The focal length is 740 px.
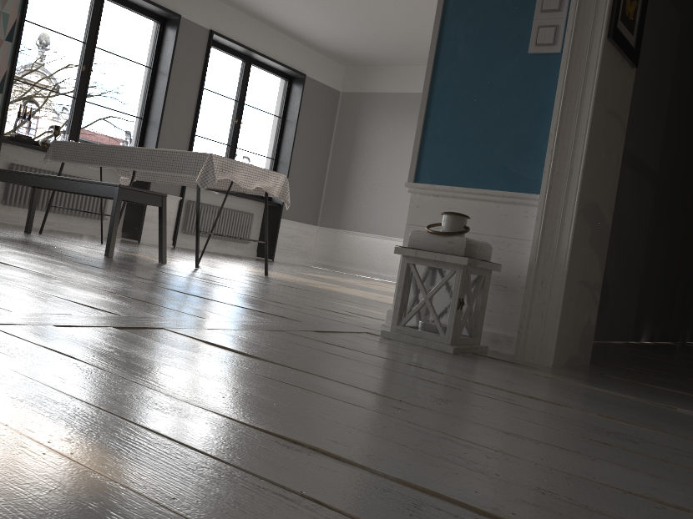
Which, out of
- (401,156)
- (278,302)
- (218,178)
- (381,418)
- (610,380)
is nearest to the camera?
(381,418)

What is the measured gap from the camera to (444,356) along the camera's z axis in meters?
2.34

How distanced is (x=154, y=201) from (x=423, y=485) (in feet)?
13.6

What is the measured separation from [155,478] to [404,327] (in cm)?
183

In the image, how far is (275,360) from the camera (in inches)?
67.2

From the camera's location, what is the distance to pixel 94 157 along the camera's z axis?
568 cm

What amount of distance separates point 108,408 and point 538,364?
1863 mm

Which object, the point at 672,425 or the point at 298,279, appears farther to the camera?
the point at 298,279

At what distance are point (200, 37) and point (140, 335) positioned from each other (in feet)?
24.5

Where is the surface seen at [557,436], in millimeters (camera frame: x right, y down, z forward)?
(390, 327, 1387)

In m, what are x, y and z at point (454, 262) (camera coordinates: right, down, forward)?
(0.36, 0.01, 2.47)

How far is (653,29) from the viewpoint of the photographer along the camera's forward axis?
457 cm

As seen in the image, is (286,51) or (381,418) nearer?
(381,418)

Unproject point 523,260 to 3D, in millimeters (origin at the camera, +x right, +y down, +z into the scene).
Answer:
(643, 4, 2699)

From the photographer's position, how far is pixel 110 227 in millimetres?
4531

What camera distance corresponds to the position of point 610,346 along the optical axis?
4261mm

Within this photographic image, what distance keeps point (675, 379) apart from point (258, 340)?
1.82 meters

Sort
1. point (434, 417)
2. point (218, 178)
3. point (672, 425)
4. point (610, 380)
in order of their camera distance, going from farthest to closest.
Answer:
point (218, 178), point (610, 380), point (672, 425), point (434, 417)

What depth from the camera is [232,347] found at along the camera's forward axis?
5.84 ft

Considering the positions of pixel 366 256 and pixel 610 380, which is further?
pixel 366 256

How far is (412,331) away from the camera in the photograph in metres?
2.56

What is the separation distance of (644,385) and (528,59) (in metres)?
1.24

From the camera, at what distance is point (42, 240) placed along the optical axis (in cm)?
514
